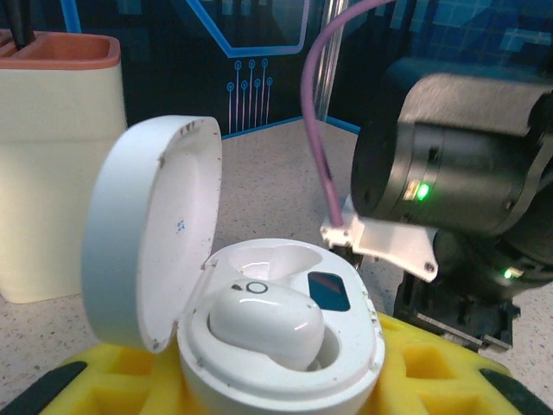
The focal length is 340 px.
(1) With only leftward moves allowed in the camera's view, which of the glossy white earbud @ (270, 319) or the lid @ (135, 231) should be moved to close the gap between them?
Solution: the glossy white earbud
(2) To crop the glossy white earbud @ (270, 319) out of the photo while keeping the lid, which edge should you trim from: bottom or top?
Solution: bottom
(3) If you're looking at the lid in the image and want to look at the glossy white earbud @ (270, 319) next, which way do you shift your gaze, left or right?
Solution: right
